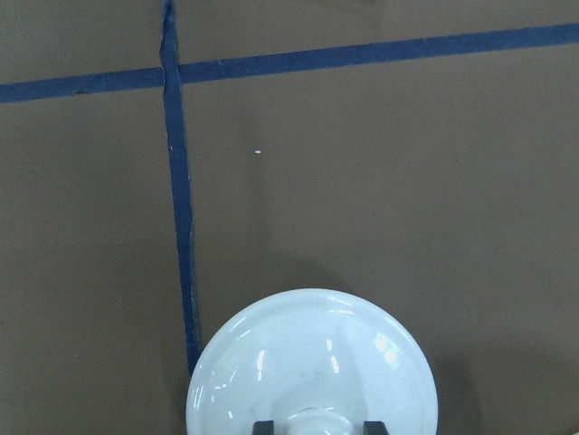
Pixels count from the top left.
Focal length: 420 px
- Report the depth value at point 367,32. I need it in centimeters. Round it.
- About 21 centimeters
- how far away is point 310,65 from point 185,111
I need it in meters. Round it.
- About 0.07 meters
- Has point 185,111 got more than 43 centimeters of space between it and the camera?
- No
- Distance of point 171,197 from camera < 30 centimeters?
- Yes
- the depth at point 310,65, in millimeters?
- About 208 millimeters
